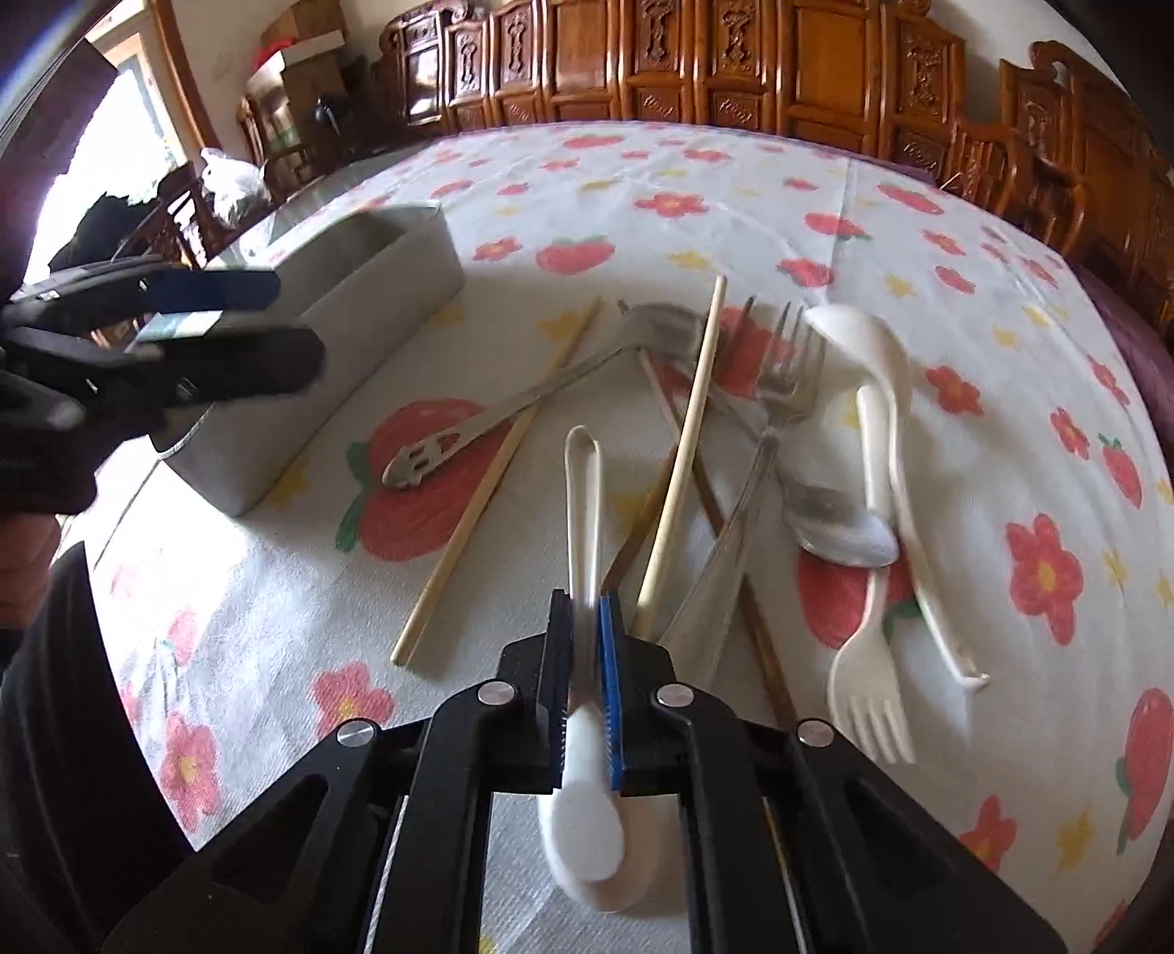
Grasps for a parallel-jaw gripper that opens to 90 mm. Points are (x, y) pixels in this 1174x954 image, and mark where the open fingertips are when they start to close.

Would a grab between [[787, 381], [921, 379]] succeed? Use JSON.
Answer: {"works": true}

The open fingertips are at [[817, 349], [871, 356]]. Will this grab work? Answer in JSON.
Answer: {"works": false, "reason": "too_narrow"}

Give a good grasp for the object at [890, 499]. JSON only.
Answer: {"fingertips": [[828, 414], [927, 387]]}

